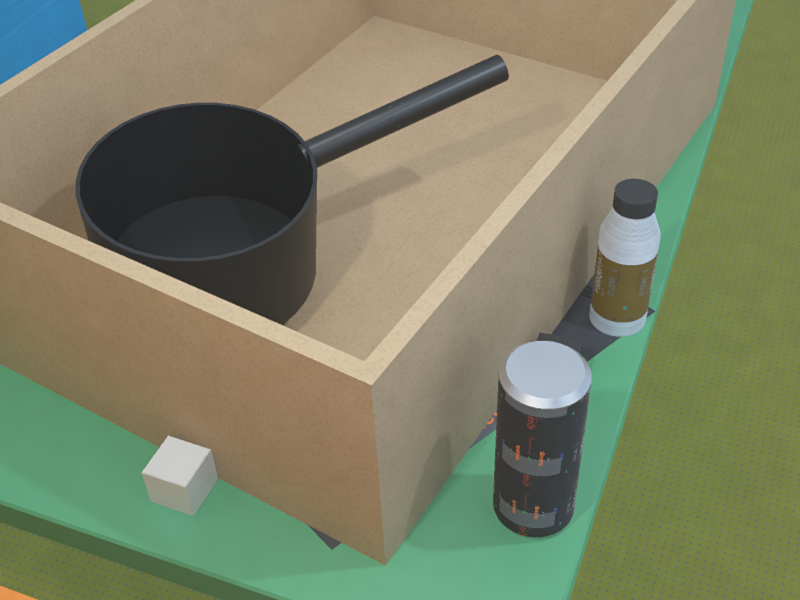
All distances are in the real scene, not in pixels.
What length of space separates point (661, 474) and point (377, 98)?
0.859m

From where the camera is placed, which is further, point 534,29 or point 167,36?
point 534,29

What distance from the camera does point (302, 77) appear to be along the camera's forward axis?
1.092m

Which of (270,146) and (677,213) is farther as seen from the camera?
(677,213)

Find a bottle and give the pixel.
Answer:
(626, 260)

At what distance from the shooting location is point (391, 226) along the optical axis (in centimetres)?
91.2

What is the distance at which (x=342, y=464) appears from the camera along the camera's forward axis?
0.622 metres

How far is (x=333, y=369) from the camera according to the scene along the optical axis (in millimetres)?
565

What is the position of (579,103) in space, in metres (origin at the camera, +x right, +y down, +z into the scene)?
(0.176, -0.193, 1.040)

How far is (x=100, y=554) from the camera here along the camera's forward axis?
712 millimetres

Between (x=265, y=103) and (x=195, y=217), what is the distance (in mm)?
242

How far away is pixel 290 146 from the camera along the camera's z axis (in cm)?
80.3

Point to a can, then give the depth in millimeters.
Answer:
[539,437], 609 millimeters

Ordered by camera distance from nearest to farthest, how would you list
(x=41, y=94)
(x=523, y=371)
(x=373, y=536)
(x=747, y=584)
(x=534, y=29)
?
(x=523, y=371) < (x=373, y=536) < (x=41, y=94) < (x=534, y=29) < (x=747, y=584)

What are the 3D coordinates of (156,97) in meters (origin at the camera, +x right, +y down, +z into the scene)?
(-0.211, -0.175, 0.917)

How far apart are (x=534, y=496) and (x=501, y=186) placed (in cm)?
37.3

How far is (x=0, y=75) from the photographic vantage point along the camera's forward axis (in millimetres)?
2215

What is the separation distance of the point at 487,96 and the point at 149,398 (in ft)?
1.662

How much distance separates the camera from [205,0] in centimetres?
92.9
